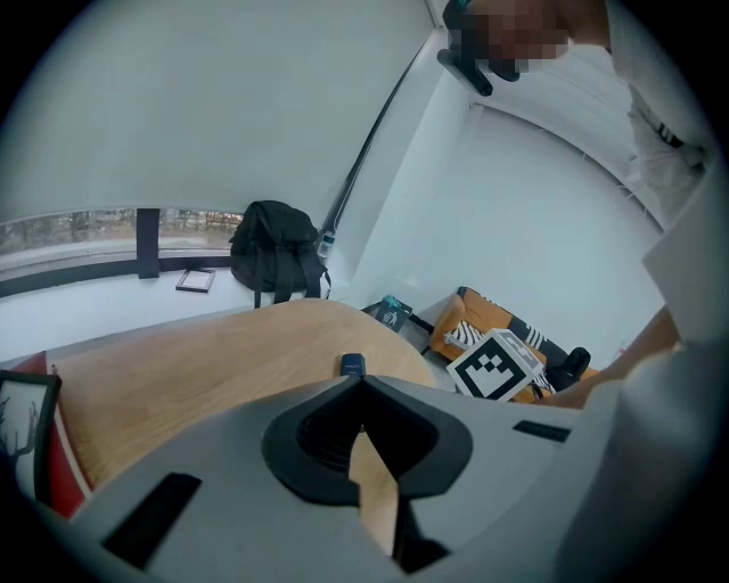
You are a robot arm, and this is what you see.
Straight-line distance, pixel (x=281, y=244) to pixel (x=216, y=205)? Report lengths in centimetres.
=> 26.9 centimetres
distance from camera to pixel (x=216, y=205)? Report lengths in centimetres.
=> 44.1 centimetres
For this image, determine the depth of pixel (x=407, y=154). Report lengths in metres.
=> 0.780 metres
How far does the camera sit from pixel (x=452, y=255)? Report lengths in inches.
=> 63.7 inches
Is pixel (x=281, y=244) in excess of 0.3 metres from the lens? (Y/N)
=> Y
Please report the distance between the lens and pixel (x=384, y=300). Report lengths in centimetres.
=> 136.0 centimetres
